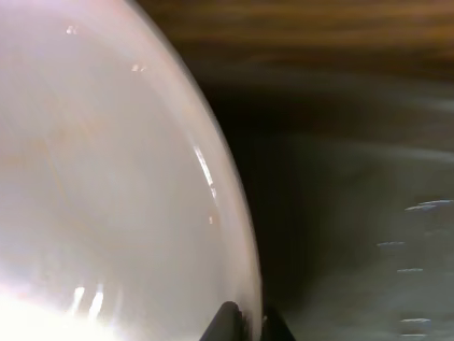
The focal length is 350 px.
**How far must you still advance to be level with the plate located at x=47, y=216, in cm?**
That'd be 3.2 centimetres.

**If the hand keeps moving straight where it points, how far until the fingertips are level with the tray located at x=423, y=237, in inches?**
The tray located at x=423, y=237 is 0.5 inches ahead.

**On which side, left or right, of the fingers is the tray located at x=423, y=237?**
I'd say right.

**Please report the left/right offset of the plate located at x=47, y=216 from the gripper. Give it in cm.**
Just about 6.8 centimetres left.

